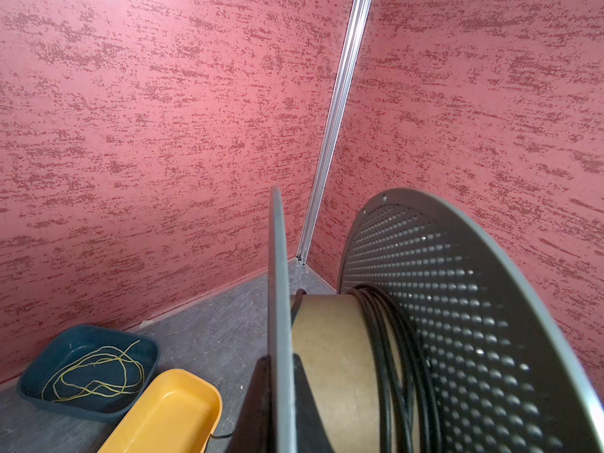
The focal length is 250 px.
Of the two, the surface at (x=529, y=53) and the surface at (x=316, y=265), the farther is the surface at (x=316, y=265).
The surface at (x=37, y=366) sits 49.0 cm from the camera.
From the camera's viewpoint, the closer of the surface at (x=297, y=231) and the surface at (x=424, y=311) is the surface at (x=424, y=311).
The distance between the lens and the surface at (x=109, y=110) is 42.1 cm.
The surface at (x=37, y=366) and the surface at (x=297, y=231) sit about 81.4 cm from each other.
